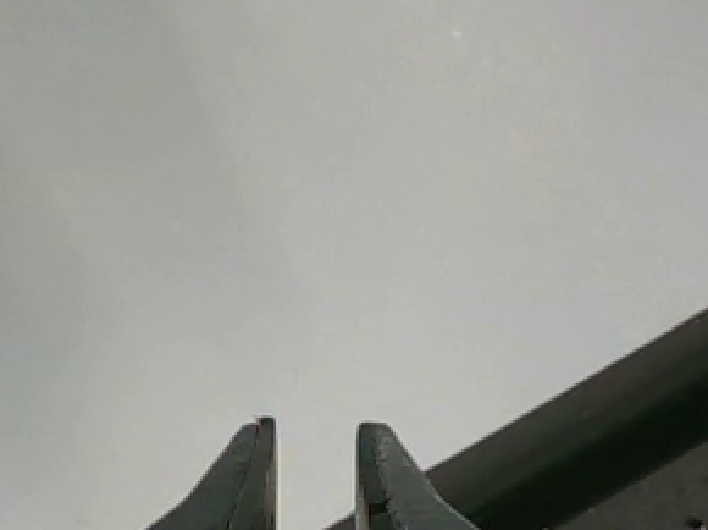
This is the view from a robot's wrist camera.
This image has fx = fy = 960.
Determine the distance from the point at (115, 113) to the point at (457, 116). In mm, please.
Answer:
About 90 mm.
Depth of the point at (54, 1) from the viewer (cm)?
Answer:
About 23.0 cm.
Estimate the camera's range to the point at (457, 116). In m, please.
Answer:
About 0.262 m.
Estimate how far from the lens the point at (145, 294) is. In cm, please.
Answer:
About 25.4 cm.
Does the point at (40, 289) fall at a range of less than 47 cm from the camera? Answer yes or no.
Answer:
Yes.
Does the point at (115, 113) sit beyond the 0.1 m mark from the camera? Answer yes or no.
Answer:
Yes.
